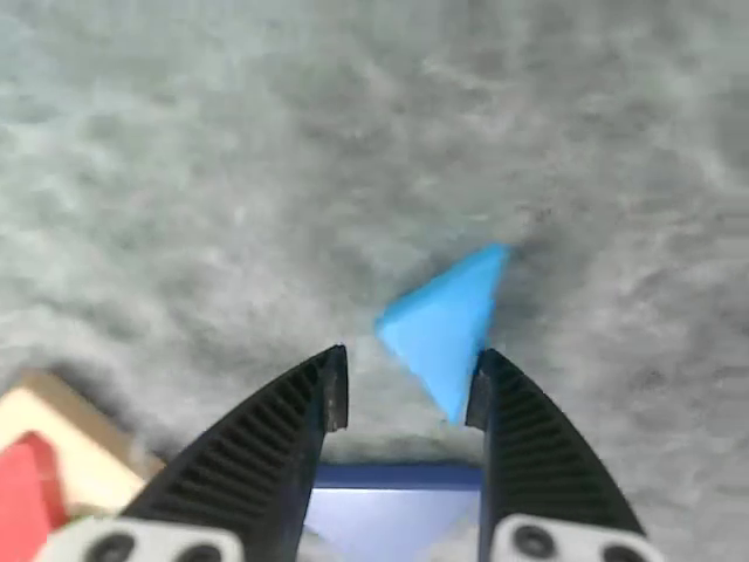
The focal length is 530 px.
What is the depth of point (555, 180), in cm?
11.2
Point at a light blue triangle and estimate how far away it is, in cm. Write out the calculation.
Location: (451, 314)
Opposite edges: (376, 321), (486, 336)
Size in pixels = sqrt((486 - 376)^2 + (336 - 321)^2) = 111 px
Real size ≈ 2.5 cm
Distance from the camera = focal length * real size / size in pixels = 530 * 2.5 / 111 = 11.9 cm
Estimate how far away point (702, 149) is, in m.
0.11
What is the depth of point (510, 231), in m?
0.12
